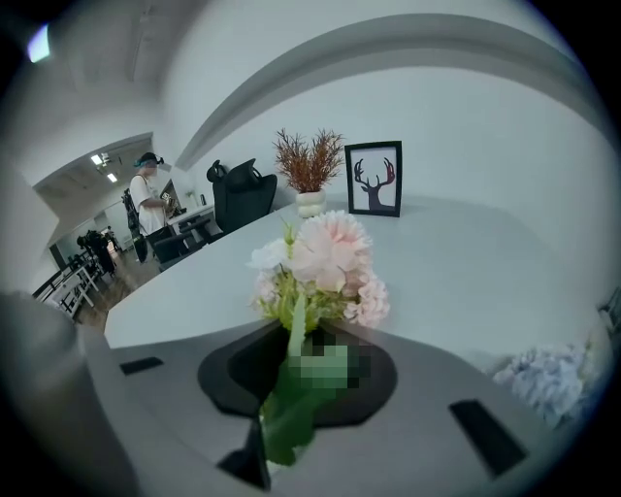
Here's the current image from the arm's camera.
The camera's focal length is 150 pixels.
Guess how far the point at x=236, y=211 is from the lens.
35.7 inches
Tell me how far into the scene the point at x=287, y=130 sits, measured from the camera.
27.3 inches
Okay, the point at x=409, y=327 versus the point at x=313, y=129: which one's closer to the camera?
the point at x=409, y=327
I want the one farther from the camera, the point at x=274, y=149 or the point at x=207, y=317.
the point at x=274, y=149
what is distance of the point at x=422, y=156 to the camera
17.3 inches
